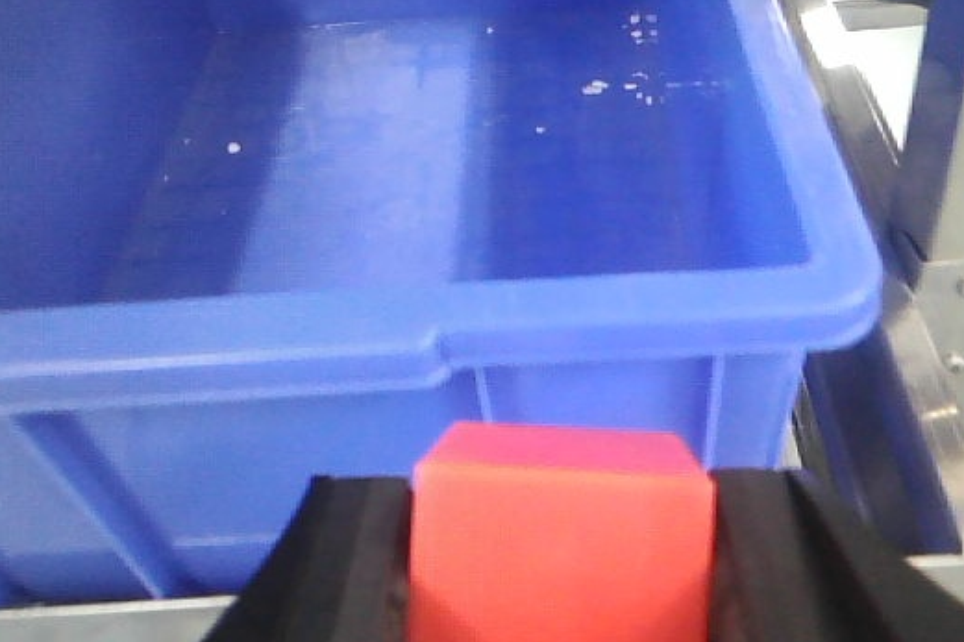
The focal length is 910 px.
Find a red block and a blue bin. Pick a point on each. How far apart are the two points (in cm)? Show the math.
Red block: at (563, 544), depth: about 9.8 cm
Blue bin: at (348, 165), depth: about 55.7 cm
Difference across the image: about 16.2 cm
Depth difference = 55.7 - 9.8 = 45.9 cm
Distance = sqrt(difference across the image^2 + depth difference^2) = sqrt(16.2^2 + 45.9^2) = 48.7 cm
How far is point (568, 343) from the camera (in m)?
0.238
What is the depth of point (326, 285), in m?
0.488
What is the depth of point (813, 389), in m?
0.495
